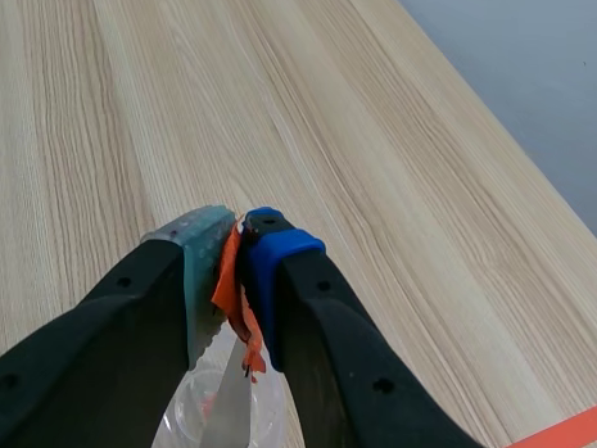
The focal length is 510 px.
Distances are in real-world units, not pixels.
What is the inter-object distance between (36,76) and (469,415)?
491 mm

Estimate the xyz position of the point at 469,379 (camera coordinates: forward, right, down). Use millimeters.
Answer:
(381, 128, 117)

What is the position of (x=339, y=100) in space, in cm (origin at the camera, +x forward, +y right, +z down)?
(53.8, 4.4, -13.2)

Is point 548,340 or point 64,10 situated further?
point 64,10

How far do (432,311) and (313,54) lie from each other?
1.075 feet

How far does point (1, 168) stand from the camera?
16.44 inches

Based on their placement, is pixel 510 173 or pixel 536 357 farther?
pixel 510 173

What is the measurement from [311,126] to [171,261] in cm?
42.6

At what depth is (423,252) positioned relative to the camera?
0.442m

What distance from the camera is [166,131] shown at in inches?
18.62

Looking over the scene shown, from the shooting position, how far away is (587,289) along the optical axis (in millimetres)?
449

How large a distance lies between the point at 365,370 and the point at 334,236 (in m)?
0.368

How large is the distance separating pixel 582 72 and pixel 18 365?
3.038 feet

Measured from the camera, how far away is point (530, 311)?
426 mm

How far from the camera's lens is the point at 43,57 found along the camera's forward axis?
1.646 ft

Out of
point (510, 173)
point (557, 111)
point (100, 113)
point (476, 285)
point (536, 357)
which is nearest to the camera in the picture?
point (536, 357)

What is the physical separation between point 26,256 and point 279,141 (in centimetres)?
24.3

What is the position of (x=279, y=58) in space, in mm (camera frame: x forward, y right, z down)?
(563, -22, -187)

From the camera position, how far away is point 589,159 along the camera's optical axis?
0.934 m

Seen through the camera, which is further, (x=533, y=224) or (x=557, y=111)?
(x=557, y=111)

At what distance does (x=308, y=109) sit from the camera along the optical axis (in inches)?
20.56

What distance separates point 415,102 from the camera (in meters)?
0.559

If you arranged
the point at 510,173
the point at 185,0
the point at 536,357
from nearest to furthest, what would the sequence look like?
the point at 536,357 < the point at 510,173 < the point at 185,0
